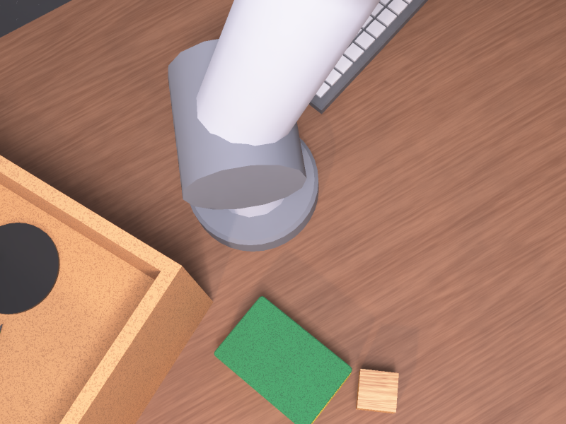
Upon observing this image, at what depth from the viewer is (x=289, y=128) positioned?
0.588m

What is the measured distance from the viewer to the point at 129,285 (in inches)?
30.73

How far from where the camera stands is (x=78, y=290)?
782 mm

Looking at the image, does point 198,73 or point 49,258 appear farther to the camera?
point 49,258

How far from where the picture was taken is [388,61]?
0.839m

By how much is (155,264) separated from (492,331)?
1.145ft

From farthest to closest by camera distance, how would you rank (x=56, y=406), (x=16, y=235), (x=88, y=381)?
(x=16, y=235) → (x=56, y=406) → (x=88, y=381)

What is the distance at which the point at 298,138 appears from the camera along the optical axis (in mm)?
630

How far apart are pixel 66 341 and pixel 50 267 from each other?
0.264 feet

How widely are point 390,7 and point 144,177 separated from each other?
0.333 m

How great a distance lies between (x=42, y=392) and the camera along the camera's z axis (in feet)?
2.473

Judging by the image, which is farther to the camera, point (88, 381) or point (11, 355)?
point (11, 355)

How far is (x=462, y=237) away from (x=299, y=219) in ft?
0.561

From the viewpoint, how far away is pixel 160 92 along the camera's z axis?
84.6cm

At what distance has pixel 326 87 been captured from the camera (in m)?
0.816

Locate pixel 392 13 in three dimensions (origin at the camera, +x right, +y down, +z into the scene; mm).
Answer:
(122, -223, 838)

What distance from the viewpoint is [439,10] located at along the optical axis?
33.63 inches

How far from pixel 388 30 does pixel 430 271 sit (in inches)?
10.79

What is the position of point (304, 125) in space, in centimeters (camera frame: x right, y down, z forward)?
(2.4, -9.5, 82.3)

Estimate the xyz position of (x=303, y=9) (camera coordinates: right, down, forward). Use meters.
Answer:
(0.011, -0.113, 0.418)

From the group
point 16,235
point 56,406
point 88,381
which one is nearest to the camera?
point 88,381

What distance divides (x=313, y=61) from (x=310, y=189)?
1.000 feet
